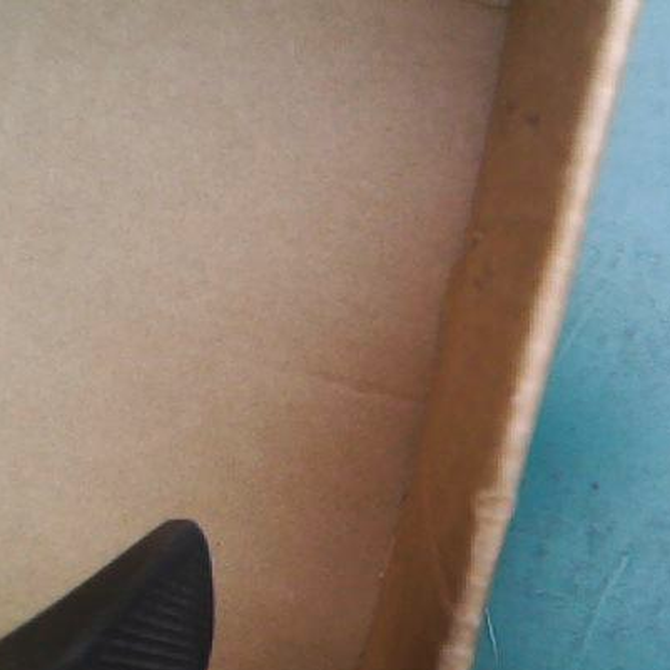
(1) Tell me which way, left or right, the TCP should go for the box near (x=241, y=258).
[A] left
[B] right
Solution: A
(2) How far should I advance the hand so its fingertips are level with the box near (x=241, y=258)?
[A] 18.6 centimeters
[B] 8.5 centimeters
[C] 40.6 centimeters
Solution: B
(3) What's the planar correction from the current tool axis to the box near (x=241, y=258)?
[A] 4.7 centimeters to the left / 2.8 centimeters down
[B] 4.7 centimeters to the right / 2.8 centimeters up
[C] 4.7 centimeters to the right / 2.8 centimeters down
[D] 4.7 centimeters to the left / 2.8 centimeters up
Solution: D
